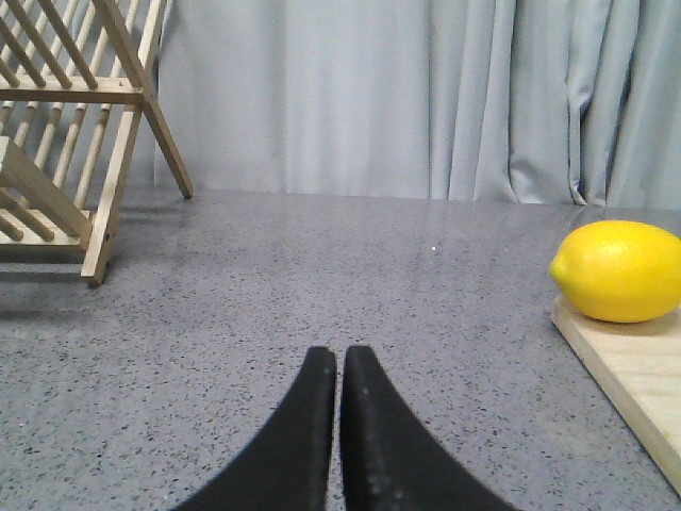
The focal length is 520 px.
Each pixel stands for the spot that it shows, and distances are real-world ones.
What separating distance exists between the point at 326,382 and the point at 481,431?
20.0cm

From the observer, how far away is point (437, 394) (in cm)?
29.5

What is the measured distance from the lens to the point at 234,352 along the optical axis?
0.33 m

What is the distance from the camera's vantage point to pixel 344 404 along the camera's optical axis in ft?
0.34

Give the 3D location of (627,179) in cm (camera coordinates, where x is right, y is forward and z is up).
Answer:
(37.2, 68.9, 7.1)

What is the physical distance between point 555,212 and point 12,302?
1.936 ft

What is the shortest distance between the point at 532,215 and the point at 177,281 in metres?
0.44

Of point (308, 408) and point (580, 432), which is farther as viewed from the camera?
point (580, 432)

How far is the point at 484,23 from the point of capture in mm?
634

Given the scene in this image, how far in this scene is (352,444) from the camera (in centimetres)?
9.0

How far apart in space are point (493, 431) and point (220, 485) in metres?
0.23

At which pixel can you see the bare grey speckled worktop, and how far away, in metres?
(266, 309), 0.388 metres

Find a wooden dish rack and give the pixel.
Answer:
(70, 116)

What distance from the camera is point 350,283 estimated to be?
436mm

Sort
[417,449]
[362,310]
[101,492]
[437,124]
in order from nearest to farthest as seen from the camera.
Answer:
[417,449] < [101,492] < [362,310] < [437,124]

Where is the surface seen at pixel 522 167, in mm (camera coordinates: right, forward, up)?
(243, 704, 88)

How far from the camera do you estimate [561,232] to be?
588 millimetres

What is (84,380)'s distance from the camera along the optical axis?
0.30 m

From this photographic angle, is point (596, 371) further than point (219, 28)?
No
